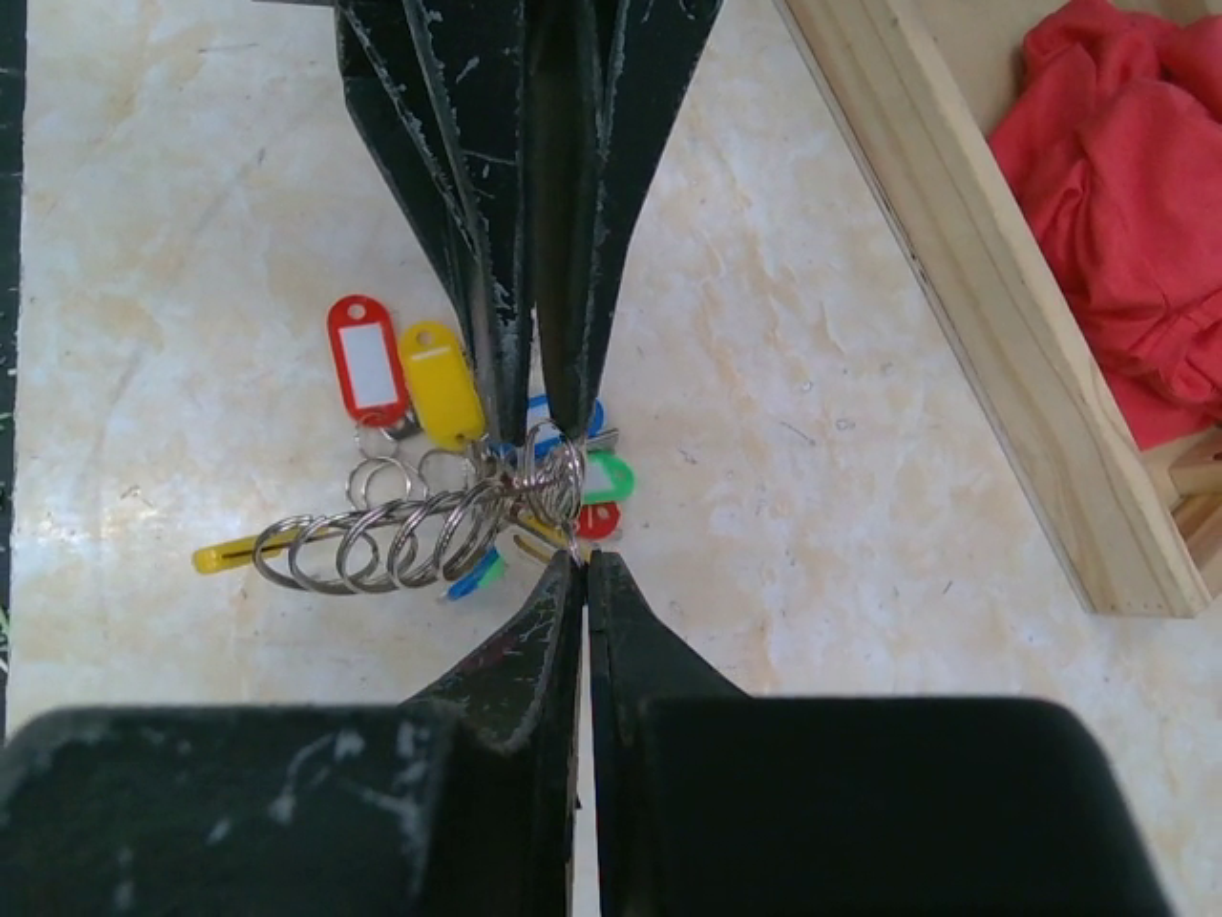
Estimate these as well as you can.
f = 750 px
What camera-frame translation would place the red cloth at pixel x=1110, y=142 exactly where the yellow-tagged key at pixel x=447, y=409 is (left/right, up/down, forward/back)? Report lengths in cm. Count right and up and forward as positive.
(-27.7, -12.2, -5.7)
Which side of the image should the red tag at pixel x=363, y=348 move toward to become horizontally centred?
right
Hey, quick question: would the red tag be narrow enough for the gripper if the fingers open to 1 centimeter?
no
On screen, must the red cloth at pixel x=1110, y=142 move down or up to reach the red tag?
down
